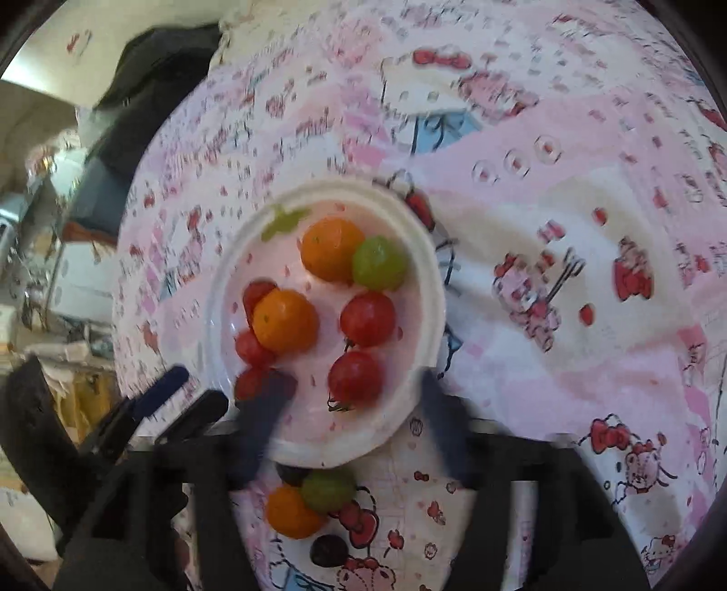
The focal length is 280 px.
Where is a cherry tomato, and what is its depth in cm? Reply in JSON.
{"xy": [355, 377], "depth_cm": 15.0}
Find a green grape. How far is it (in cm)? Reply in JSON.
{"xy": [328, 490], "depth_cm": 14.3}
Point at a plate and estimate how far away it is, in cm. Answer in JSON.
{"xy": [422, 291], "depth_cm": 14.6}
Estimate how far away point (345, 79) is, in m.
0.223
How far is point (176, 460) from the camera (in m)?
0.066
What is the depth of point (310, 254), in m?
0.173
